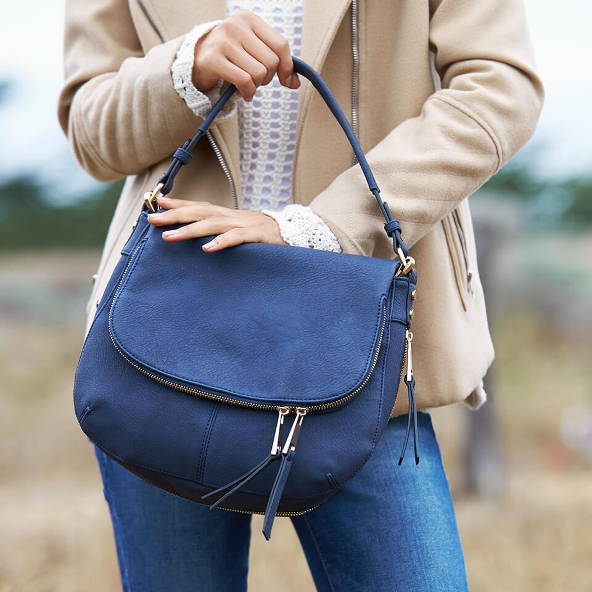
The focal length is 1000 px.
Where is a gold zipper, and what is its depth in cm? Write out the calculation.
Location: (227, 398)
Edge pixels: (111, 339), (357, 391)
Apparent span = √((357 - 111)² + (391 - 339)²) = 251 px
Real span ≈ 24.8 cm
Distance from the camera = focal length · real span / apparent span = 1000 · 24.8 / 251 = 98.8 cm
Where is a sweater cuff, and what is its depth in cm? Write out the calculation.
Location: (187, 73)
Edge pixels: (187, 34), (216, 119)
Apparent span = √((216 - 187)² + (119 - 34)²) = 90 px
Real span ≈ 9.9 cm
Distance from the camera = focal length · real span / apparent span = 1000 · 9.9 / 90 = 110.0 cm
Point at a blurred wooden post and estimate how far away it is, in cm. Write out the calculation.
Location: (487, 415)
Edge pixels: (482, 496), (489, 213)
Apparent span = √((489 - 482)² + (496 - 213)²) = 283 px
Real span ≈ 82.0 cm
Distance from the camera = focal length · real span / apparent span = 1000 · 82.0 / 283 = 289.8 cm
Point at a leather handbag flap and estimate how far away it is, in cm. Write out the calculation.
Location: (252, 319)
Edge pixels: (111, 309), (380, 326)
Apparent span = √((380 - 111)² + (326 - 309)²) = 270 px
Real span ≈ 27.3 cm
Distance from the camera = focal length · real span / apparent span = 1000 · 27.3 / 270 = 101.1 cm
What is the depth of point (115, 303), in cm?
103.5
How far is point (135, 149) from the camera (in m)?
1.181
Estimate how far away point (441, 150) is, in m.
1.053
